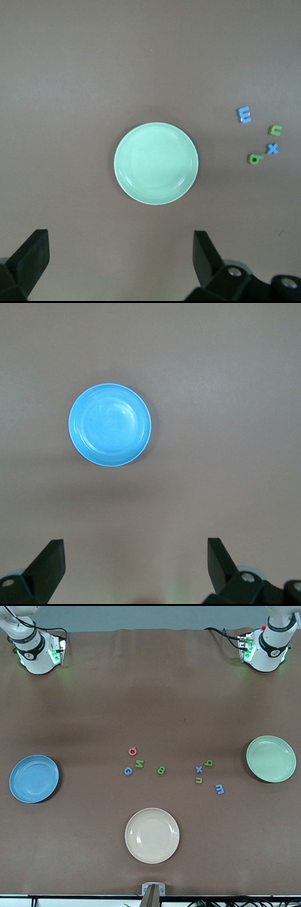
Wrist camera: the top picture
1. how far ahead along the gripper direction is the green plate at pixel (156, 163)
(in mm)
It's 442 millimetres.
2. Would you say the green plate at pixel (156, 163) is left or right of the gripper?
Easy: right.
